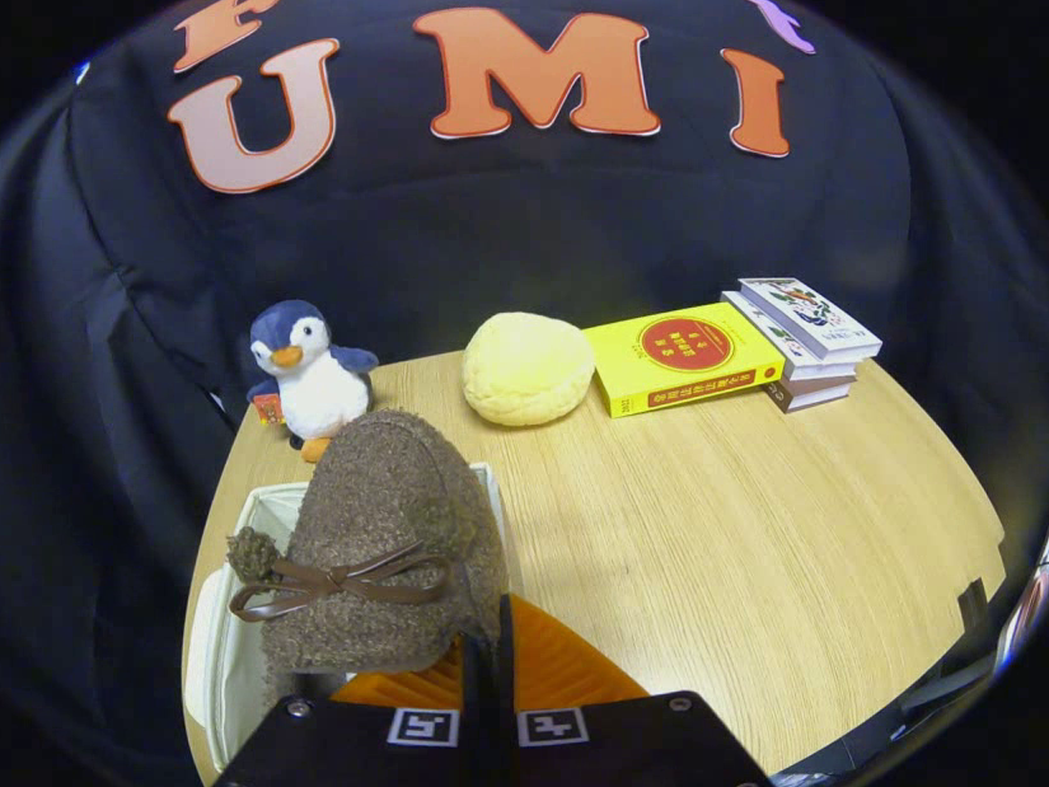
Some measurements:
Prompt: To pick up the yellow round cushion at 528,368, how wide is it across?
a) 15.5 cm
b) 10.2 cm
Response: a) 15.5 cm

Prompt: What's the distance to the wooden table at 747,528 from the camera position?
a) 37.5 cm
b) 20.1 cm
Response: a) 37.5 cm

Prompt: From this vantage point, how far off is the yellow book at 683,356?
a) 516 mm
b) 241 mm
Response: a) 516 mm

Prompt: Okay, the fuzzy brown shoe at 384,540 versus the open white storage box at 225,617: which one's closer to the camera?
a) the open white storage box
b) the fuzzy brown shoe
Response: b) the fuzzy brown shoe

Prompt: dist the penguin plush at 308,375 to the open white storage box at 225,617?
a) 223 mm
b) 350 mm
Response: b) 350 mm

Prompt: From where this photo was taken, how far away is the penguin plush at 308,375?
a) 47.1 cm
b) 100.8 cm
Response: a) 47.1 cm

